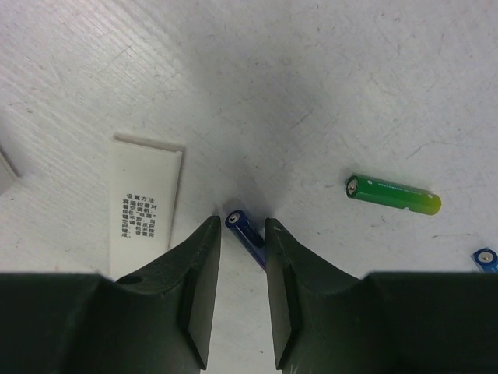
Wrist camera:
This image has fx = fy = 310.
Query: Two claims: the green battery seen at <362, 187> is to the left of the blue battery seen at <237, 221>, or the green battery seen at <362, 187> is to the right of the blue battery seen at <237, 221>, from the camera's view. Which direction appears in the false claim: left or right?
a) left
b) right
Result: a) left
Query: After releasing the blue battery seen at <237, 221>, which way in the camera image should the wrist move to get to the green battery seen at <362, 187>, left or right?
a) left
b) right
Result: b) right
